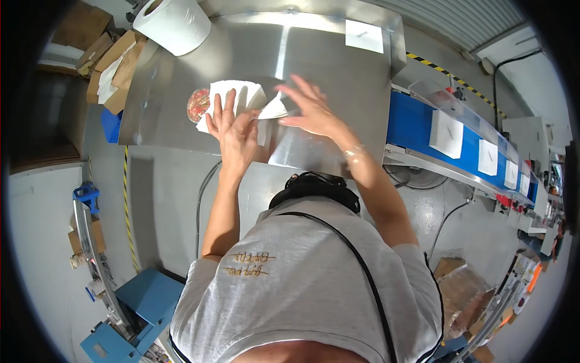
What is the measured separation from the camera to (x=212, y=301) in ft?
0.543

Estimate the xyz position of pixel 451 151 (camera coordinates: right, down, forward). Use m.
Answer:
(0.486, -0.111, 0.414)

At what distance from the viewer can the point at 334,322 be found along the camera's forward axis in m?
0.139

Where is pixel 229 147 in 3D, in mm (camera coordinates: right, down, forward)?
(-112, -68, 300)

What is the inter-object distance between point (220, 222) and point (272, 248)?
0.167 m

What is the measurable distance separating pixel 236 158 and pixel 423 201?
4.979 ft

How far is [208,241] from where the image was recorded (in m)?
0.346

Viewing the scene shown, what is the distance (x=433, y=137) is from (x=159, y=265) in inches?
94.41

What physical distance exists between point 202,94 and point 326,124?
0.952 feet

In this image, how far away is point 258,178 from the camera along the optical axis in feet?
4.509

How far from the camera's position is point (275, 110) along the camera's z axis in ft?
1.105

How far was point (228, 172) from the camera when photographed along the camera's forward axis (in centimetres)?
32.2

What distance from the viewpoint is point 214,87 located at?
32.6 centimetres

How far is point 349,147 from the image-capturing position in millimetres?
339

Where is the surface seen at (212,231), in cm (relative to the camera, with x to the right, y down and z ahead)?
(-16.7, 9.0, 34.6)

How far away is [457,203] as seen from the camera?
123.7 cm
